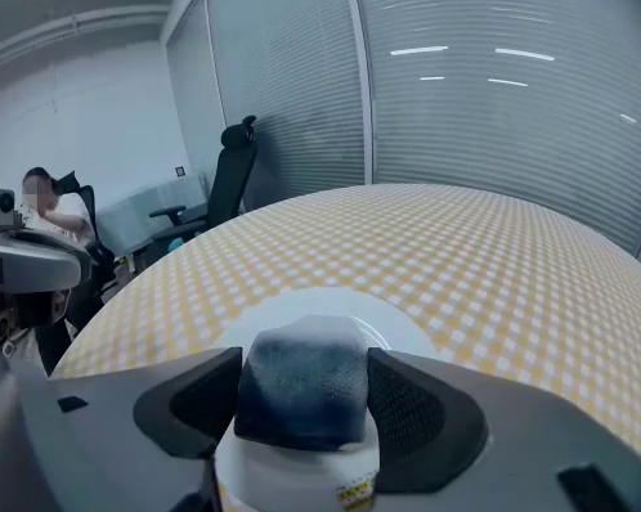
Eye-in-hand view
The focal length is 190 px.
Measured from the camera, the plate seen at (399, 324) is 5.0in away.
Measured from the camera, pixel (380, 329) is 4.9in away.
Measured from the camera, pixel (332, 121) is 28.5in away.
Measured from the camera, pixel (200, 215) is 48.4in away.
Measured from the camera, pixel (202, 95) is 44.0in away.
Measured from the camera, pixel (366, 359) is 3.6in away.
